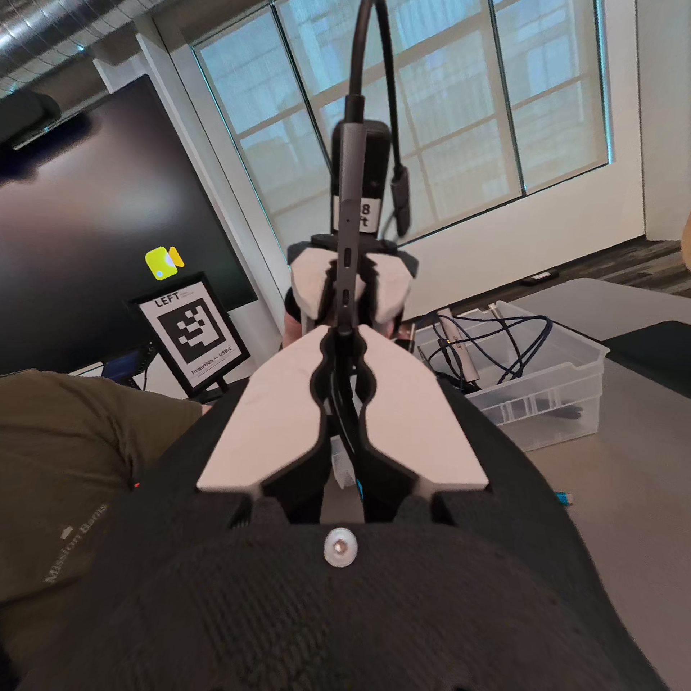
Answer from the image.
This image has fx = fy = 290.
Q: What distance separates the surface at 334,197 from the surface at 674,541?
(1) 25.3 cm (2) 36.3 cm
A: 2
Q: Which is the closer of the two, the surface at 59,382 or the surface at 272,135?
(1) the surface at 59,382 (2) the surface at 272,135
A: 1
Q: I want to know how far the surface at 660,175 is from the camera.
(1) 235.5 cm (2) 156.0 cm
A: 1
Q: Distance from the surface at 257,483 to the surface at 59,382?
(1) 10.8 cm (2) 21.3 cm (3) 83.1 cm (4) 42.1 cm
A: 4
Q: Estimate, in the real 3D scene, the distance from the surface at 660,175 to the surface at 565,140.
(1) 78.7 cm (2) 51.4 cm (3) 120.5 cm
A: 1
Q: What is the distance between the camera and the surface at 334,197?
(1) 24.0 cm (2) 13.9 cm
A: 1
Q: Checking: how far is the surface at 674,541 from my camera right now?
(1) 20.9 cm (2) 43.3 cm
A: 1
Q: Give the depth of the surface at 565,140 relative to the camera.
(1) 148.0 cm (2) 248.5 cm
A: 2
